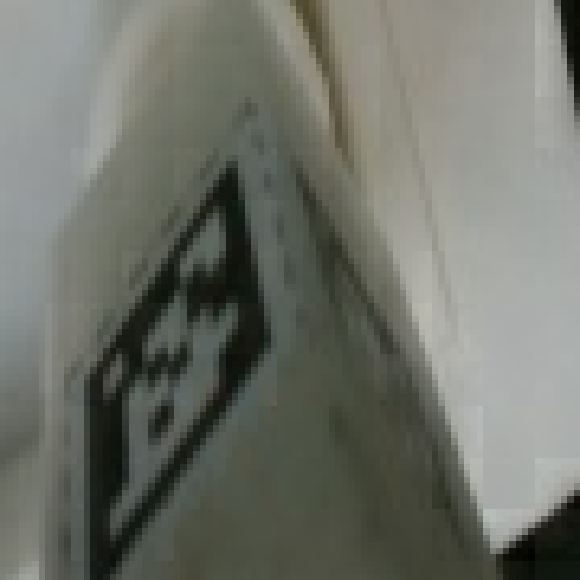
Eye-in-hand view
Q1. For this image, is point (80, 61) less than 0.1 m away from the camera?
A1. nope

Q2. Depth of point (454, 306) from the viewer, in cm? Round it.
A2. 14 cm

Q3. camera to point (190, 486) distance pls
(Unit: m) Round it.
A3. 0.08 m

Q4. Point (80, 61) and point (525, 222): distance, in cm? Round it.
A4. 7 cm

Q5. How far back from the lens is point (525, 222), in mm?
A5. 141 mm

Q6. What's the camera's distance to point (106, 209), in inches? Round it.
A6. 4 in

